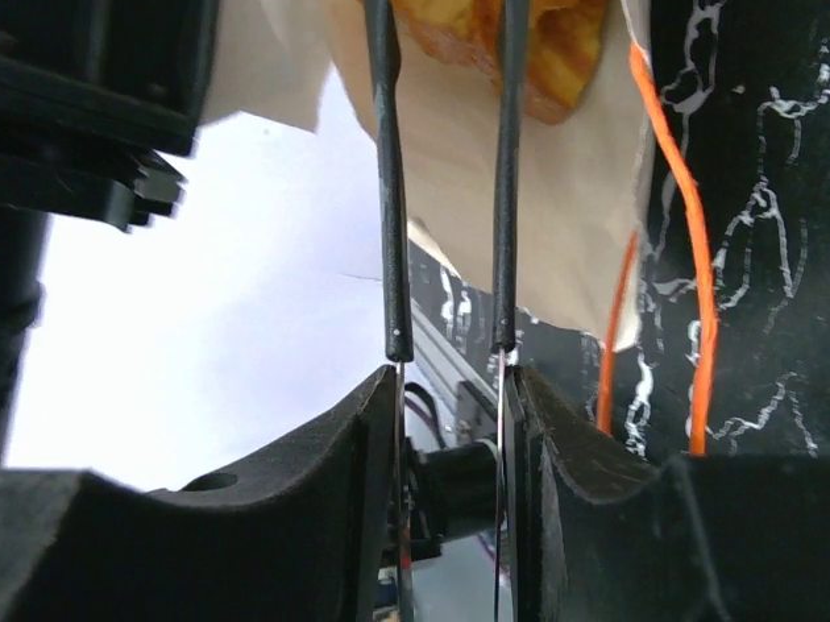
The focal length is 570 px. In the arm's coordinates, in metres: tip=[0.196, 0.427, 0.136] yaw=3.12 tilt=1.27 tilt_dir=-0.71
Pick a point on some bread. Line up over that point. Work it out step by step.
Bread: at (445, 16)
Where the gripper would land: (779, 332)
Gap right in the image ≈ -0.072 m
Gap up in the image ≈ 0.107 m
Image right, in the arm's axes = (cos(yaw), sin(yaw)) = (cos(3.12), sin(3.12)) = (-1.000, 0.022)
Image up, in the arm's axes = (-sin(yaw), cos(yaw)) = (-0.022, -1.000)
Move = gap right × image right + gap up × image up = -0.072 × (-1.000, 0.022) + 0.107 × (-0.022, -1.000) = (0.070, -0.109) m
Target = tip + move = (0.196, 0.427) + (0.070, -0.109) = (0.266, 0.318) m
Length of the move = √(0.070² + (-0.109)²) = 0.130 m
Lined up before moving (within 0.02 m)? 0.130 ≥ 0.02, so no
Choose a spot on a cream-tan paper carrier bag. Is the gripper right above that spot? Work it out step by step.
Cream-tan paper carrier bag: at (585, 154)
Where the gripper would land: (779, 332)
Gap right in the image ≈ -0.100 m
Gap up in the image ≈ 0.063 m
Image right, in the arm's axes = (cos(yaw), sin(yaw)) = (cos(3.12), sin(3.12)) = (-1.000, 0.022)
Image up, in the arm's axes = (-sin(yaw), cos(yaw)) = (-0.022, -1.000)
Move = gap right × image right + gap up × image up = -0.100 × (-1.000, 0.022) + 0.063 × (-0.022, -1.000) = (0.099, -0.065) m
Target = tip + move = (0.196, 0.427) + (0.099, -0.065) = (0.295, 0.362) m
Length of the move = √(0.099² + (-0.065)²) = 0.118 m
Lined up (within 0.02 m)? 0.118 ≥ 0.02, so no
